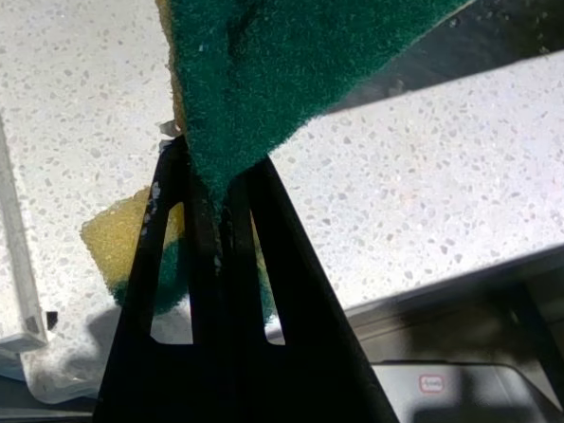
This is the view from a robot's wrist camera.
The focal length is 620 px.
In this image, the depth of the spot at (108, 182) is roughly 31.5 cm.
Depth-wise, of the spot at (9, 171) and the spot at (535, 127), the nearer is the spot at (9, 171).
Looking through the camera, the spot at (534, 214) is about 33.8 cm away.
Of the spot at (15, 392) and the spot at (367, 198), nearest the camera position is the spot at (15, 392).
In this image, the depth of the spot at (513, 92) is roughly 37.7 cm.
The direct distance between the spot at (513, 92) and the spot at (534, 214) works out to 7.9 cm.
